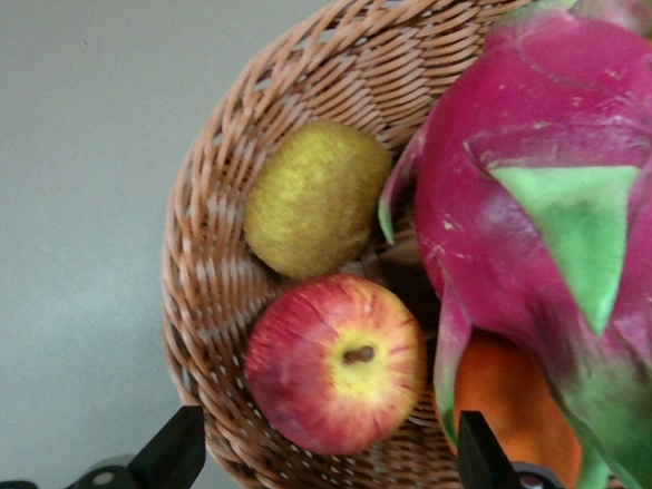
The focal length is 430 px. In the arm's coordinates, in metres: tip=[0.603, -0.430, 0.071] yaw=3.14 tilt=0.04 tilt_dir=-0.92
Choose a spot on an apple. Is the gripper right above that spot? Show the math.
Apple: at (337, 364)
Where the gripper would land: (331, 435)
Error right in the picture ≈ 0.003 m
Error up in the picture ≈ 0.029 m
Picture right, in the arm's axes = (cos(yaw), sin(yaw)) = (cos(3.14), sin(3.14)) = (-1.000, 0.002)
Picture up, in the arm's axes = (-sin(yaw), cos(yaw)) = (-0.002, -1.000)
Move = error right × picture right + error up × picture up = 0.003 × (-1.000, 0.002) + 0.029 × (-0.002, -1.000) = (-0.003, -0.029) m
New position = tip + move = (0.603, -0.430) + (-0.003, -0.029) = (0.600, -0.459) m
Distance to move = √((-0.003)² + (-0.029)²) = 0.029 m
Lined up (within 0.02 m)? 0.029 ≥ 0.02, so no
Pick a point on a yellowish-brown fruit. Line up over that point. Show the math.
Yellowish-brown fruit: at (312, 201)
Where the gripper would land: (331, 435)
Error right in the picture ≈ -0.006 m
Error up in the picture ≈ 0.090 m
Picture right, in the arm's axes = (cos(yaw), sin(yaw)) = (cos(3.14), sin(3.14)) = (-1.000, 0.002)
Picture up, in the arm's axes = (-sin(yaw), cos(yaw)) = (-0.002, -1.000)
Move = error right × picture right + error up × picture up = -0.006 × (-1.000, 0.002) + 0.090 × (-0.002, -1.000) = (0.006, -0.090) m
New position = tip + move = (0.603, -0.430) + (0.006, -0.090) = (0.609, -0.520) m
Distance to move = √(0.006² + (-0.090)²) = 0.090 m
Lined up before moving (within 0.02 m)? 0.090 ≥ 0.02, so no
